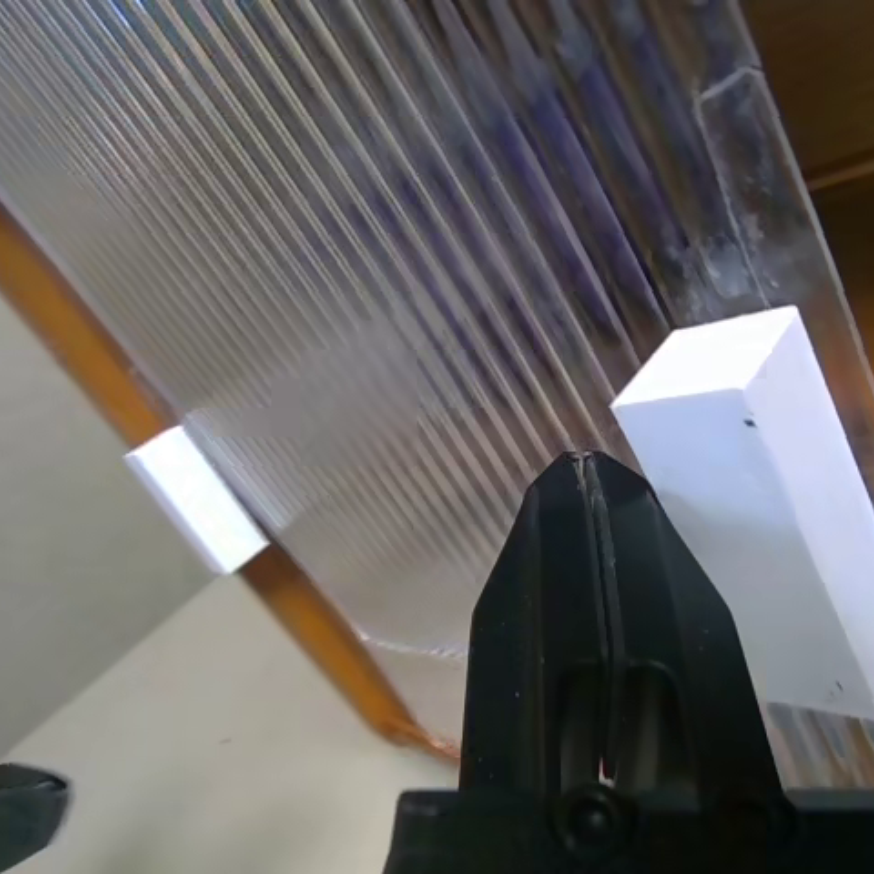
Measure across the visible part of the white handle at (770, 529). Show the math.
True size ≈ 6.1 cm
Edge pixels: (693, 328), (840, 712)
Size in pixels = √((840 − 693)² + (712 − 328)²) = 411 px
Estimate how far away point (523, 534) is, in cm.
8.7
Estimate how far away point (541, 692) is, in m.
0.069
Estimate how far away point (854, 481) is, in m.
0.096
